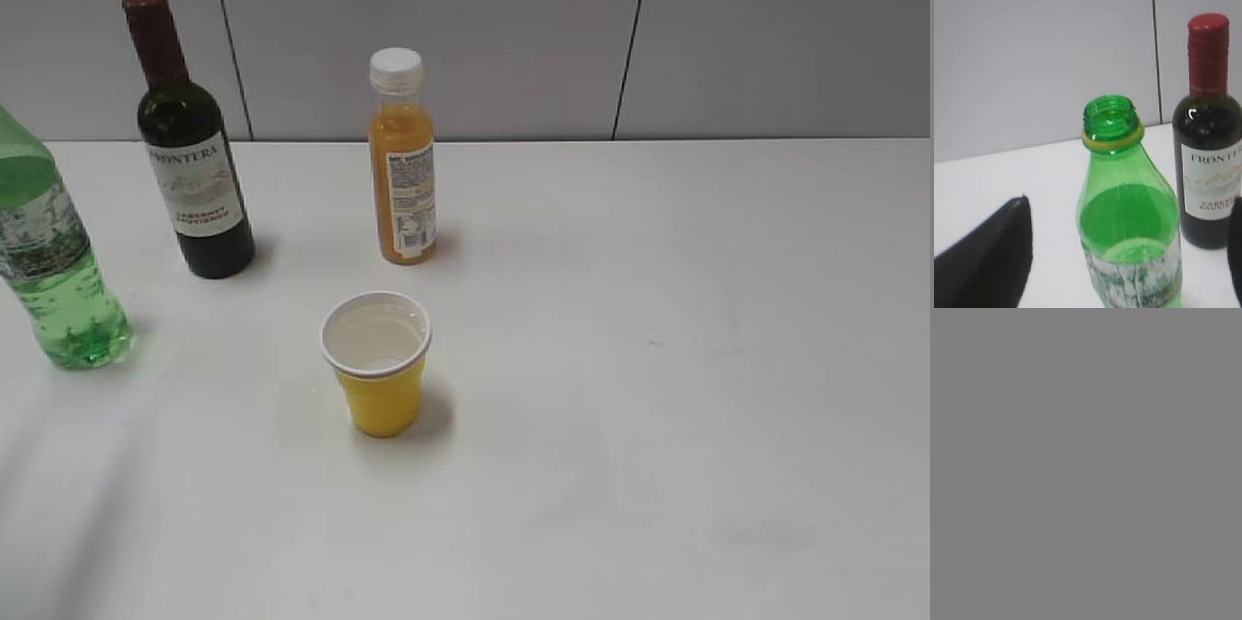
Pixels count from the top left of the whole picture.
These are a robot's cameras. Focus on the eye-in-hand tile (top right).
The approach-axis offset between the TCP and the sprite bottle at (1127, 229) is 3.1 inches.
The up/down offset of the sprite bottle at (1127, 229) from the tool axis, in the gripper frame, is 2.3 inches down.
